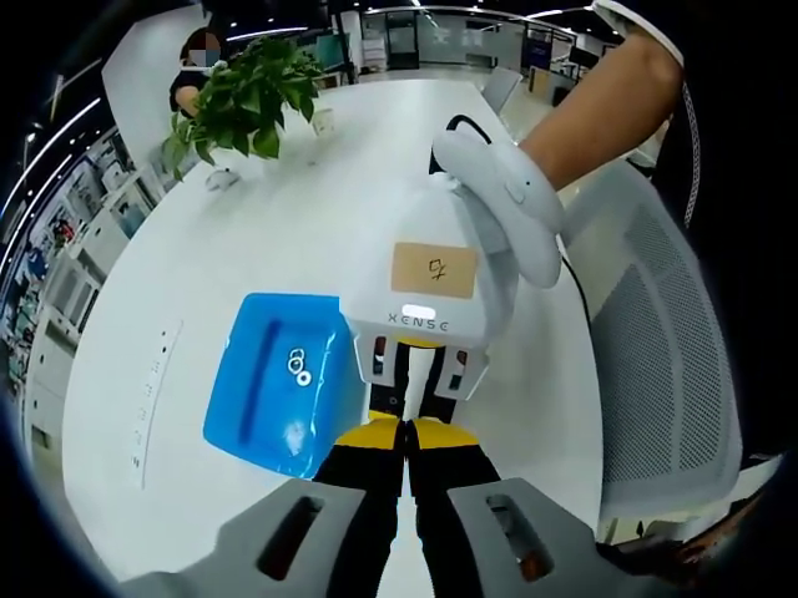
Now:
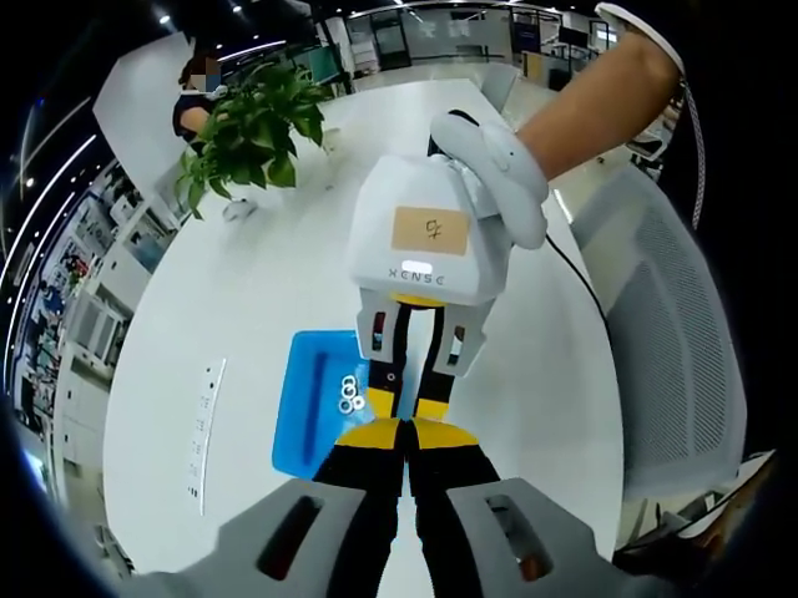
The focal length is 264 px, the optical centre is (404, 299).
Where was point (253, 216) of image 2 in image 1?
[234, 186]
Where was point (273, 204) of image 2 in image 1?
[255, 177]
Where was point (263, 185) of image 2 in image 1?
[246, 152]
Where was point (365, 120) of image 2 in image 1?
[362, 107]
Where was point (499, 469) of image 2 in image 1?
hidden
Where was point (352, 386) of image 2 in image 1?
[300, 360]
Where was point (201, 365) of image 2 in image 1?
[158, 328]
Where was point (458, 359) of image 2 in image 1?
moved
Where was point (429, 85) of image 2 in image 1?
[432, 84]
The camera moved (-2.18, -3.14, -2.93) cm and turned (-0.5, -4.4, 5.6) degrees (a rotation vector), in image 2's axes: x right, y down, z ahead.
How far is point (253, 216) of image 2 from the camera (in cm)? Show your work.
In image 1: (234, 186)
Lens distortion: too large to triangulate
Depth by eye ≈ 57.9 cm
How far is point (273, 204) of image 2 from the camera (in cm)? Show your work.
In image 1: (255, 177)
Lens distortion: too large to triangulate
Depth by eye ≈ 58.2 cm
